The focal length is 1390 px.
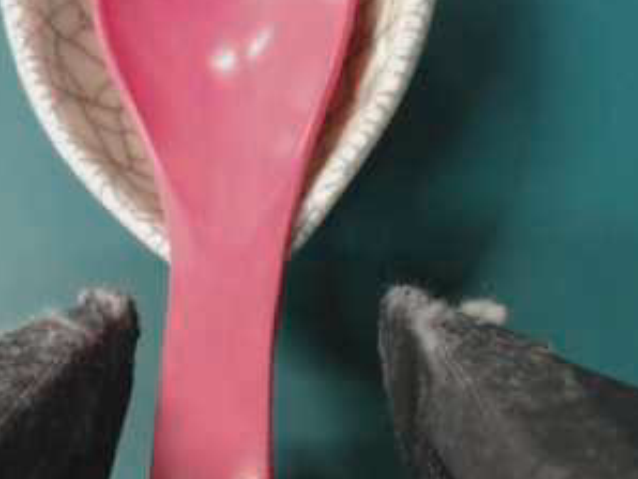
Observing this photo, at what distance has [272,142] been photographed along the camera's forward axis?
0.189m

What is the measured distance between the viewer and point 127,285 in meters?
0.206

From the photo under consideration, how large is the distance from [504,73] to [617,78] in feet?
0.056

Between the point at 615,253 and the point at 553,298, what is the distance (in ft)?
0.038

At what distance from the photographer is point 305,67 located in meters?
0.194

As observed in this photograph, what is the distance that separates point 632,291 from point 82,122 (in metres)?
0.081

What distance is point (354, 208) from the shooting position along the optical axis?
20.9 centimetres

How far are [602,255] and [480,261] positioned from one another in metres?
0.017

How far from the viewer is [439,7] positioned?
22.2cm

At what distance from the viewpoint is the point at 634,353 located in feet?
0.641

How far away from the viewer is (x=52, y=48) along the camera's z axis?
19.9 cm

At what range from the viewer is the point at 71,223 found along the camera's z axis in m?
0.212

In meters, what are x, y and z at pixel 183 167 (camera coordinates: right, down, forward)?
(-0.018, -0.010, 0.189)

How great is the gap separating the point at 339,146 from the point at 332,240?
21 mm

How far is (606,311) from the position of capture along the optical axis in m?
0.198

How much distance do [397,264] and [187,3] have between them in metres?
0.049

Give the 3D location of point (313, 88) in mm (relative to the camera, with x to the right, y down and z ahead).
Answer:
(-1, -21, 192)

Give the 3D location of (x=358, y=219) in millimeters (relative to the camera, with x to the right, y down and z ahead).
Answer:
(6, -3, 208)
